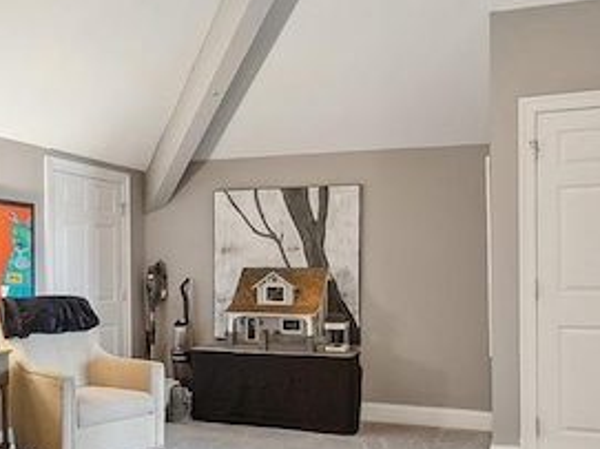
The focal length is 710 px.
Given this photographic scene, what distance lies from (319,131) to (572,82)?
6.32 ft

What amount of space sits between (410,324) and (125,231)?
7.99 feet

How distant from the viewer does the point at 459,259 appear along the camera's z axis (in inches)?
213

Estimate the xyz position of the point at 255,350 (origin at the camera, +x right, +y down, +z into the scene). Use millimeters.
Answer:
(-337, 944, 5218)

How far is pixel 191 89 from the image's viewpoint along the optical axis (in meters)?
5.04

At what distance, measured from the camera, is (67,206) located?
5.16m

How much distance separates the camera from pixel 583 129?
164 inches

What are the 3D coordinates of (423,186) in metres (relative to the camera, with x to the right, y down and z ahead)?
(0.91, -0.27, 5.54)

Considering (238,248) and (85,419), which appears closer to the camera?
(85,419)

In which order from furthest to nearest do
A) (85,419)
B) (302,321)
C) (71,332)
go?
(302,321)
(71,332)
(85,419)

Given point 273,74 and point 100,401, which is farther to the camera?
point 273,74

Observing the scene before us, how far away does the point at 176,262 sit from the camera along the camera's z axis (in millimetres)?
6080

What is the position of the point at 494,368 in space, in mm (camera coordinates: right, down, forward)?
(1132, 857, 4254)

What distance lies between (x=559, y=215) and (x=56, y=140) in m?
3.27

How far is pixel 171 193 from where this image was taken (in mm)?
6042

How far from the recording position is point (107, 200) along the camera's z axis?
18.6 feet

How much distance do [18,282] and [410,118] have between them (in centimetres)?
298

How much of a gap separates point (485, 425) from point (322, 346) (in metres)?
1.32

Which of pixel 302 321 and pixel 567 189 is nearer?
pixel 567 189

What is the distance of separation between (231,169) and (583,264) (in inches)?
115

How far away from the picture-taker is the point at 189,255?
6047 mm

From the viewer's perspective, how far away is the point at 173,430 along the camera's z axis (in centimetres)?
496

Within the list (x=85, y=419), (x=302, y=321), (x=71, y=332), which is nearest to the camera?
(x=85, y=419)
